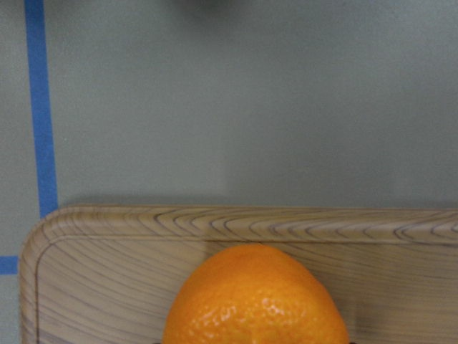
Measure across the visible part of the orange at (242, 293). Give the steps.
Real span ≈ 6.1 cm
Edges: (177, 293), (328, 293)
Span in the image = 328 - 177 = 151 px
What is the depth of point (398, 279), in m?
0.15
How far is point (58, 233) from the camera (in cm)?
16.1
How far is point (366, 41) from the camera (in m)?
0.16
